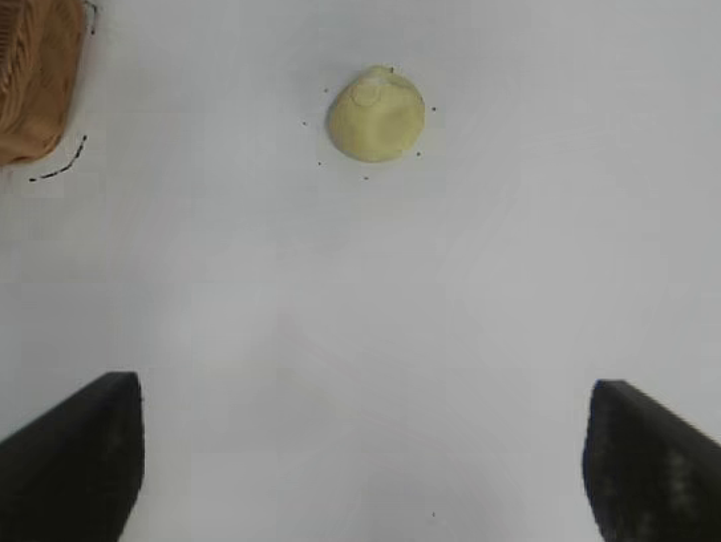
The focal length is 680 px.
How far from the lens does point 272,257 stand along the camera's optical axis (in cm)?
43.1

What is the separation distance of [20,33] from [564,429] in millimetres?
384

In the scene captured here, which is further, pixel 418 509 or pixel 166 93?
pixel 166 93

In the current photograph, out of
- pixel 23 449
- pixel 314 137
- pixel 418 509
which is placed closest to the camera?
pixel 23 449

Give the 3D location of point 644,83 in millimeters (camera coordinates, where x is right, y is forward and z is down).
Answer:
(190, 453, -126)

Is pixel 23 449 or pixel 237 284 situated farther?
pixel 237 284

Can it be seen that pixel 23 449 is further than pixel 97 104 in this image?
No

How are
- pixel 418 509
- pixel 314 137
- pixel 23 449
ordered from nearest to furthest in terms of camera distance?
pixel 23 449 → pixel 418 509 → pixel 314 137

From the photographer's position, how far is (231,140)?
1.513 ft

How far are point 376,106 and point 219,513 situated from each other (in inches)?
10.00

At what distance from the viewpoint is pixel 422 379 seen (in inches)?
15.67

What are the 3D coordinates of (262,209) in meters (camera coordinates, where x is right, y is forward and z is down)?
(-0.064, 0.442, -0.040)

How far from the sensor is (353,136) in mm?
431

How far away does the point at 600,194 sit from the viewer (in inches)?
16.85

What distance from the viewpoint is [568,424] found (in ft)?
1.26

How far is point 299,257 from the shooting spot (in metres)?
0.43

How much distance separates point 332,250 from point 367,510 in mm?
154

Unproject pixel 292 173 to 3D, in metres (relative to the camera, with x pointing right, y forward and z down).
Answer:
(-0.045, 0.449, -0.065)

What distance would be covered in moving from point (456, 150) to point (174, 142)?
0.19 m

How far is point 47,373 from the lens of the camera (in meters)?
0.42

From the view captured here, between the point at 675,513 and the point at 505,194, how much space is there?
0.35 metres

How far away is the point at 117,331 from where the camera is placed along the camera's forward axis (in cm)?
42.2

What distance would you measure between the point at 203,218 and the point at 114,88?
0.13 metres
